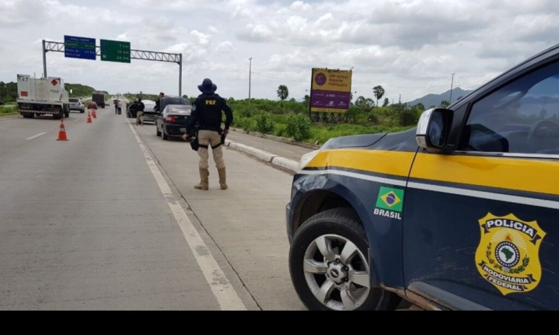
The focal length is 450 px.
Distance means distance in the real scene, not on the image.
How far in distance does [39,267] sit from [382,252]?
3334 millimetres

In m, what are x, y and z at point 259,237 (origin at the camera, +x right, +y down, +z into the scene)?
(-0.25, 0.87, 5.56)

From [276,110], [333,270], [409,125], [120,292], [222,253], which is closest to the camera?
[333,270]

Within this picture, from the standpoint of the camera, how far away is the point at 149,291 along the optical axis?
379 cm

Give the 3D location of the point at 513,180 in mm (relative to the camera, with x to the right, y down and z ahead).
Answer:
(1092, 62, 2086)

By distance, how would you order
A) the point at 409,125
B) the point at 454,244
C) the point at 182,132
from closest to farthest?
the point at 454,244 → the point at 182,132 → the point at 409,125

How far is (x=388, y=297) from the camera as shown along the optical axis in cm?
290

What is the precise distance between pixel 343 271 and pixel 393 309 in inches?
15.6

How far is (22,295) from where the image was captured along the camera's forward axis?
365 centimetres

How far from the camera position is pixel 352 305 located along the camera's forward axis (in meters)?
2.99

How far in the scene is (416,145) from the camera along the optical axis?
8.65 feet

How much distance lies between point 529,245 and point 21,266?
430 cm

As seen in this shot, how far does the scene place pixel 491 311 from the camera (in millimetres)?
2188

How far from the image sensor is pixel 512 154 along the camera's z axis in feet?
7.28

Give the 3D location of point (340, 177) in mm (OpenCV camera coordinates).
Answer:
(420, 66, 3090)

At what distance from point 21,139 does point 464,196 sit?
58.4 feet

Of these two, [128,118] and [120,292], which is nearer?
[120,292]

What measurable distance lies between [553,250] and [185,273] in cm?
319

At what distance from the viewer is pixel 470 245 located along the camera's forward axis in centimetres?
228

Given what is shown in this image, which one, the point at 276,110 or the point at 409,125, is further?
the point at 276,110

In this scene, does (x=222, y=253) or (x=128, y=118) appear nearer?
(x=222, y=253)

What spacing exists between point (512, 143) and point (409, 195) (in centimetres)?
60

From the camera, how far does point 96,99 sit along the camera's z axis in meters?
76.4
